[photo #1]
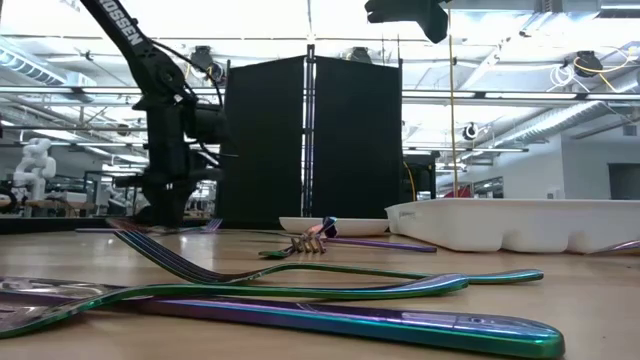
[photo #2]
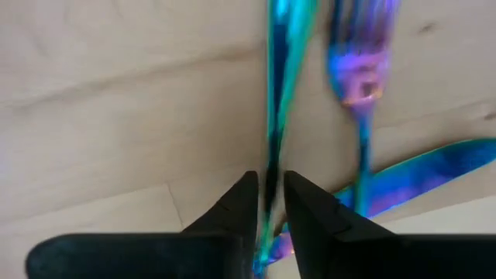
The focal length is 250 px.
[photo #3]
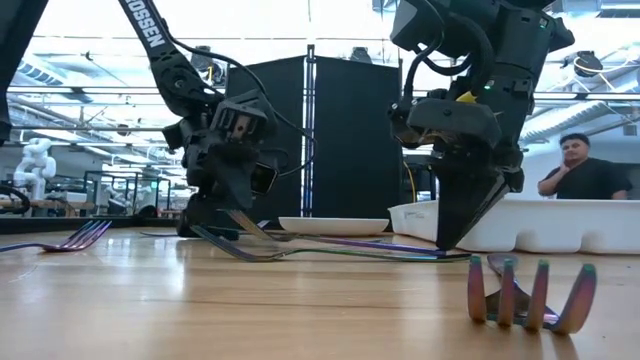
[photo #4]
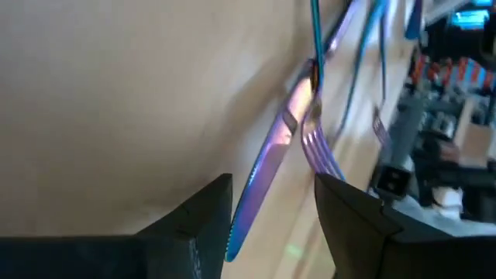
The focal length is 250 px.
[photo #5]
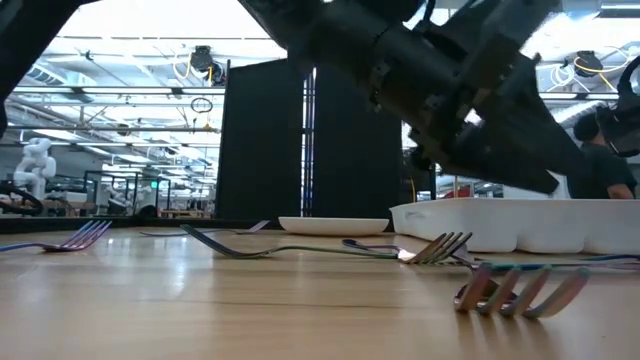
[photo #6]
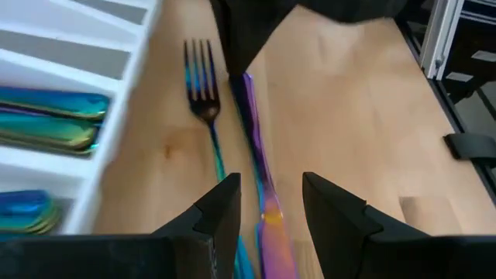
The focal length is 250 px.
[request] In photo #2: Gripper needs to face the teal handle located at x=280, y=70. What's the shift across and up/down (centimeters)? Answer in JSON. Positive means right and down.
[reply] {"right_cm": 0.2, "down_cm": -4.8}
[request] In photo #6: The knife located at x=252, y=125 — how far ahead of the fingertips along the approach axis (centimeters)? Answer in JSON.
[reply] {"estimate_cm": 8.8}
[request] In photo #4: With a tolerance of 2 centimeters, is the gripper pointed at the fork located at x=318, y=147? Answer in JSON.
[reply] {"estimate": false}
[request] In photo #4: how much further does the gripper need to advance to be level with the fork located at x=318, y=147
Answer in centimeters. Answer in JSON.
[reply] {"estimate_cm": 7.0}
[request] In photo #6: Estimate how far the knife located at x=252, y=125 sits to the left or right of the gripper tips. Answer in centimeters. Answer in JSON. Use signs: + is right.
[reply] {"right_cm": -0.9}
